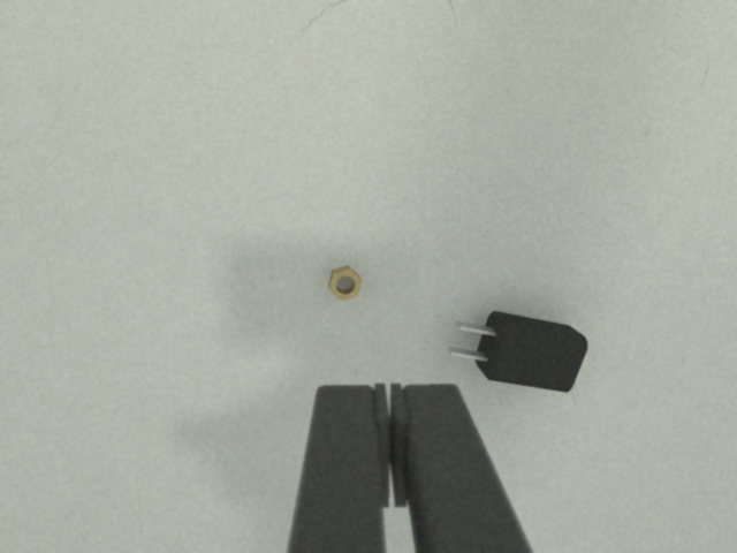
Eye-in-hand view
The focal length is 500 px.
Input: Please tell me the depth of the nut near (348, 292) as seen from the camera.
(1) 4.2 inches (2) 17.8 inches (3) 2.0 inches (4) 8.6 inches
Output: 4
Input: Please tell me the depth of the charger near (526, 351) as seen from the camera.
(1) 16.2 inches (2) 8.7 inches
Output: 2
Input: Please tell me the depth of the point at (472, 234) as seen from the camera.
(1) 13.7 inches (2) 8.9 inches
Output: 2
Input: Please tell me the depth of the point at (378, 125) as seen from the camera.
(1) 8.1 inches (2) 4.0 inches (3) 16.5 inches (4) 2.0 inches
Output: 1
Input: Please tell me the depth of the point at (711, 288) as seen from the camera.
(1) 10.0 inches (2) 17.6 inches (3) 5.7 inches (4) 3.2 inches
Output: 1
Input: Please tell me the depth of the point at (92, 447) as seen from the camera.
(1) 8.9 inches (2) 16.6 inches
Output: 1
